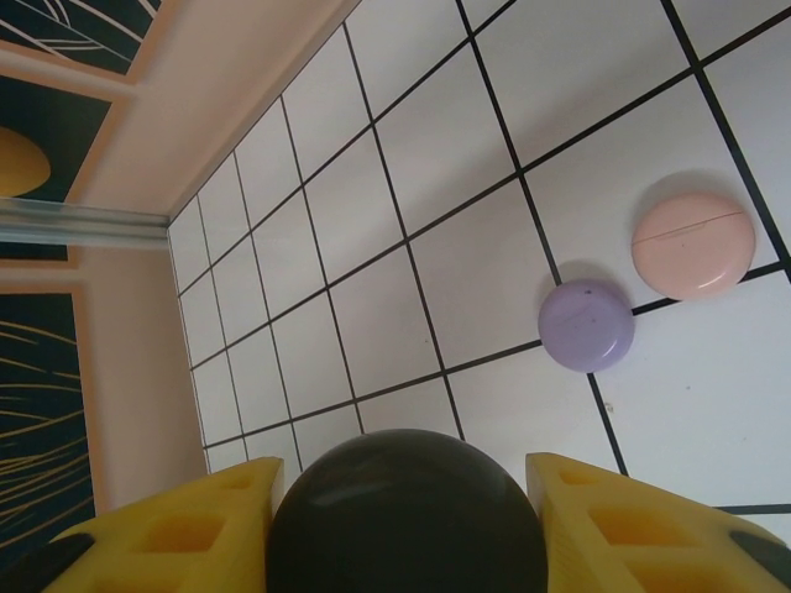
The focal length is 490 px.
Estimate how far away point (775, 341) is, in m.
0.211
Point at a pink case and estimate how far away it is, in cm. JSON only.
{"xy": [693, 242], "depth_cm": 21.5}
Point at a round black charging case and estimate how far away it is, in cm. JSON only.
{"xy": [407, 514], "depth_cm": 7.5}
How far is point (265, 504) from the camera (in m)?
0.076
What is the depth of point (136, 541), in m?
0.065
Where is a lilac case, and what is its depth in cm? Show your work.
Pixel: (586, 325)
Endpoints: (538, 325), (634, 325)
Size in pixels = 634 - 538 = 96 px
Actual size: about 4.8 cm
Depth = focal length * actual size / size in pixels = 490 * 4.8 / 96 = 24.5 cm
